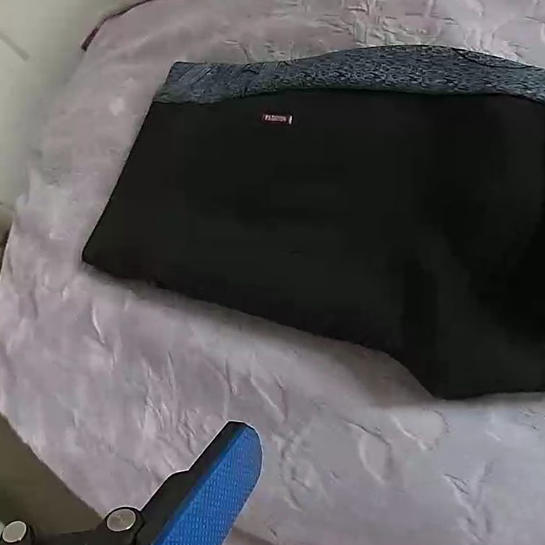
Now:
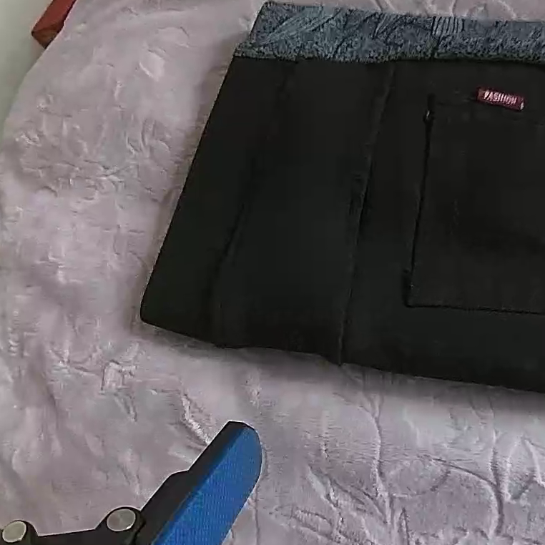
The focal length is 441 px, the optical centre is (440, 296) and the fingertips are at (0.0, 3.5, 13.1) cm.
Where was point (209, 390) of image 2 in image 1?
[106, 303]
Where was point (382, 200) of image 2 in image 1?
[202, 189]
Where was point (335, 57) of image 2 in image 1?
[199, 100]
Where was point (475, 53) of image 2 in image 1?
[267, 88]
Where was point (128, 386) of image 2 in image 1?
[71, 299]
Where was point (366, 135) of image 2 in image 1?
[201, 150]
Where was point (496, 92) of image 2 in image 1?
[273, 115]
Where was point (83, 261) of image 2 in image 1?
[64, 226]
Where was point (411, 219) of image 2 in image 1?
[210, 200]
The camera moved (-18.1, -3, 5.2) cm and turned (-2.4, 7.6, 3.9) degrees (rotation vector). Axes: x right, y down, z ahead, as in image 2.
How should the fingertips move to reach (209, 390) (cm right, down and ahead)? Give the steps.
Same point in image 1: (106, 303)
Lens distortion: too large to triangulate
Depth by eye ≈ 17.6 cm
Right of the camera ≈ -10.4 cm
Down from the camera ≈ 4.3 cm
Offset = (right, down, depth) - fingertips = (-10.4, 4.3, 17.6) - (0.0, 3.5, 13.1) = (-10.4, 0.8, 4.5) cm
Would closing now pinch that exact spot? no
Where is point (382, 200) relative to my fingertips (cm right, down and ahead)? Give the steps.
Same point in image 1: (202, 189)
Lens distortion: too large to triangulate
Depth by eye ≈ 18.5 cm
Right of the camera = (x - centre x) × depth / focal length = (382 - 440) × 18.5 / 441 = -2.4 cm
Down from the camera = (y - centre y) × depth / focal length = (200 - 296) × 18.5 / 441 = -4.0 cm
Offset = (right, down, depth) - fingertips = (-2.4, -4.0, 18.5) - (0.0, 3.5, 13.1) = (-2.4, -7.5, 5.4) cm
Would closing now pinch that exact spot? no
